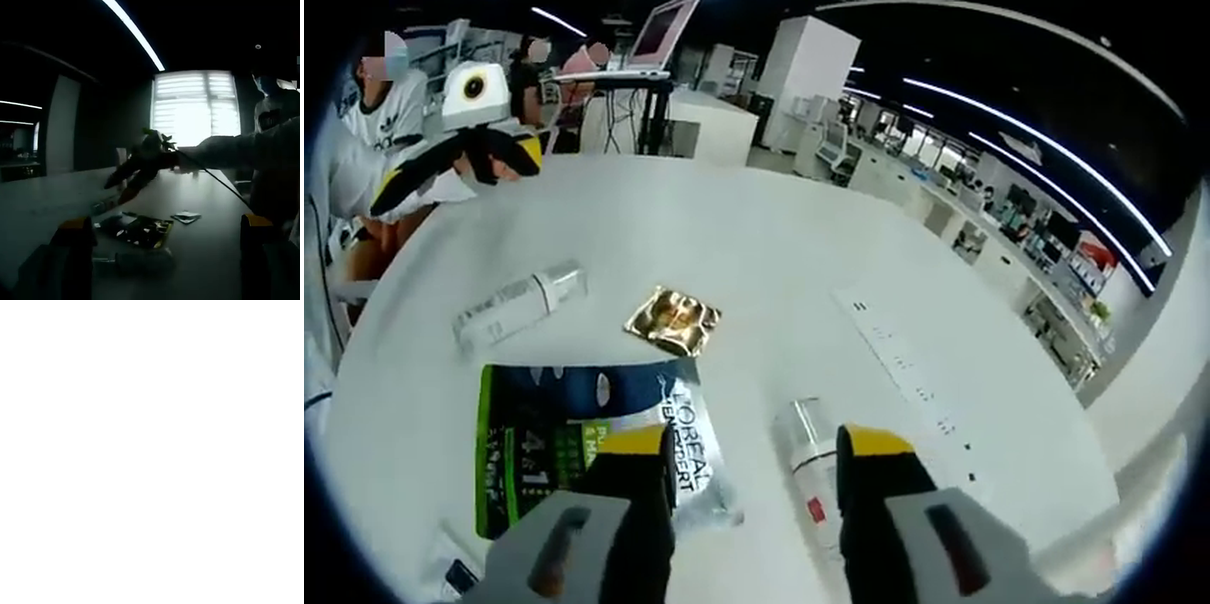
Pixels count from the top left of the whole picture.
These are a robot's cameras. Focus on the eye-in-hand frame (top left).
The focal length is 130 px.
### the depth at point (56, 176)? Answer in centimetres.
Looks like 75.8 cm.

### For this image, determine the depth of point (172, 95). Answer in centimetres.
Depth: 263.9 cm.

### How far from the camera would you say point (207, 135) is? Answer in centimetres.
Point (207, 135) sits about 233.7 cm away.

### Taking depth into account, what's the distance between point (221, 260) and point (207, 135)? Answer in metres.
Just about 2.447 m.

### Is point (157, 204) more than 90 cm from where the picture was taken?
No.

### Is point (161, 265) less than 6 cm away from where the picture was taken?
No.

